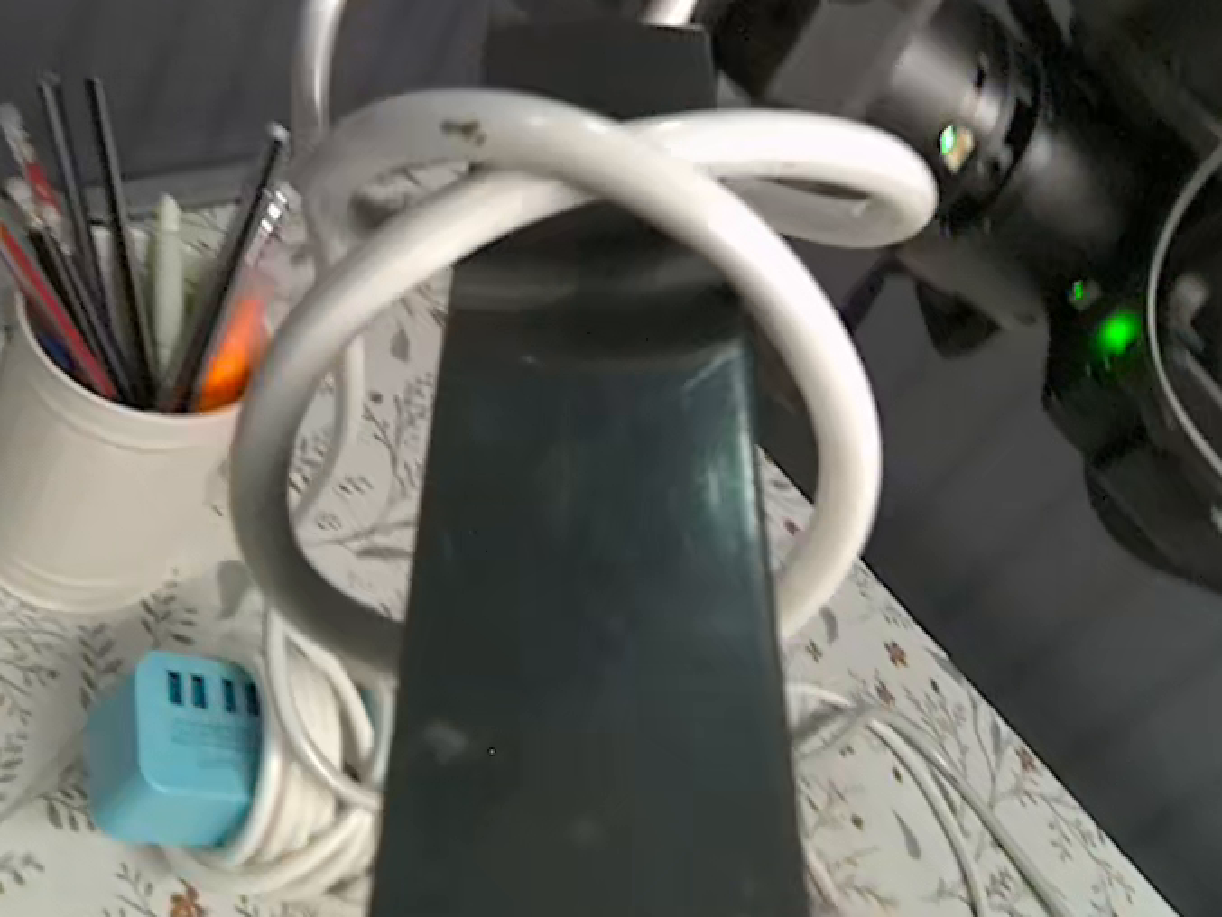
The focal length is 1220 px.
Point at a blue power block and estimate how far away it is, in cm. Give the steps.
Position in the image: (174, 731)
Endpoints: (84, 743), (261, 755)
Apparent size = sqrt((261 - 84)**2 + (755 - 743)**2) = 177 px
Actual size ~ 5.7 cm
Distance from the camera = focal length * actual size / apparent size = 1220 * 5.7 / 177 = 39.3 cm
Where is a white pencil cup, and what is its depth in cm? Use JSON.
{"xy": [91, 506], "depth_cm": 44.8}
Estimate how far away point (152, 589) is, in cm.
50.6
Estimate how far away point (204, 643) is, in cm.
50.7
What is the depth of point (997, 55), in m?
0.267
